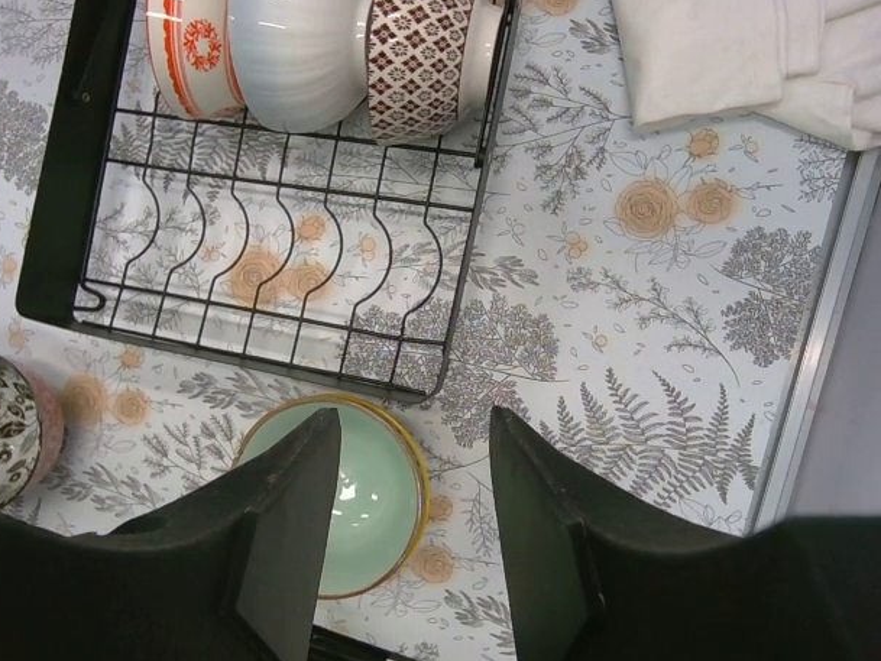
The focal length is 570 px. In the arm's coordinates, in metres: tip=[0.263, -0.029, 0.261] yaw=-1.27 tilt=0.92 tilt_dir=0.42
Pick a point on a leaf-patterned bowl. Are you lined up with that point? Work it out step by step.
Leaf-patterned bowl: pixel (7, 412)
Spot straight below the gripper: (472, 389)
Gap right in the image ≈ -0.355 m
Gap up in the image ≈ -0.022 m
Image right, in the arm's axes = (cos(yaw), sin(yaw)) = (cos(-1.27), sin(-1.27)) = (0.296, -0.955)
Image up, in the arm's axes = (-sin(yaw), cos(yaw)) = (0.955, 0.296)
Move = gap right * image right + gap up * image up = -0.355 * (0.296, -0.955) + (-0.022) * (0.955, 0.296) = (-0.126, 0.333) m
Goal = tip + move = (0.263, -0.029) + (-0.126, 0.333) = (0.137, 0.304) m
Length of the move = sqrt((-0.126)^2 + 0.333^2) = 0.356 m
Lined up (within 0.02 m)? 0.356 >= 0.02, so no
